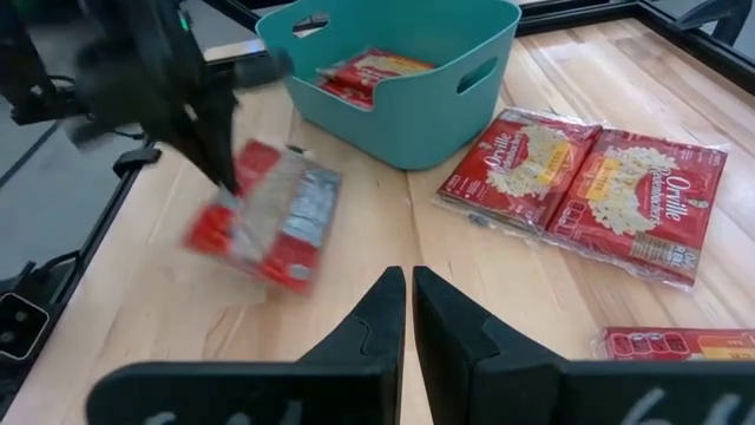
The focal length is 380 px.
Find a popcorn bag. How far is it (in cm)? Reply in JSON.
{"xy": [261, 228], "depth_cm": 31.9}
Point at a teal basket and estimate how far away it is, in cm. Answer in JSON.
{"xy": [431, 111], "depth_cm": 34.2}
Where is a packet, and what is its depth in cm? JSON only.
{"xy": [632, 216], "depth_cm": 30.8}
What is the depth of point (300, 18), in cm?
49.1
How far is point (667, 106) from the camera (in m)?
0.420
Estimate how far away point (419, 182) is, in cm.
39.4
